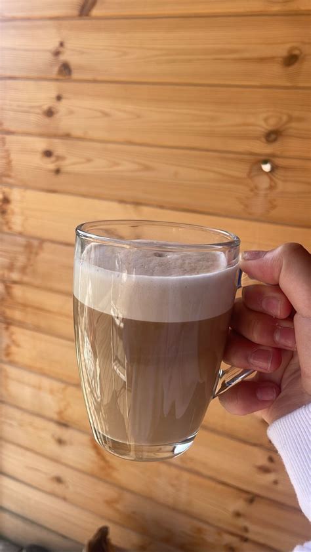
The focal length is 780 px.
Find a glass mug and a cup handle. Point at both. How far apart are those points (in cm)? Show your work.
Glass mug: at (152, 330), depth: about 37.1 cm
Cup handle: at (231, 371), depth: about 44.5 cm
Gap across the image: about 5.3 cm
Depth gap = 44.5 - 37.1 = 7.4 cm
Distance = sqrt(gap across the image^2 + depth gap^2) = sqrt(5.3^2 + 7.4^2) = 9.1 cm
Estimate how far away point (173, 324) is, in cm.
37.3
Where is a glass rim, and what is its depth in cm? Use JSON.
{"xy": [154, 242], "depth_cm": 38.7}
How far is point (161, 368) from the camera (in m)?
0.378
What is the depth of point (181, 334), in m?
0.376
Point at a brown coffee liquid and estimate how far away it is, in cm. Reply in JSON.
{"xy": [147, 374], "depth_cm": 37.9}
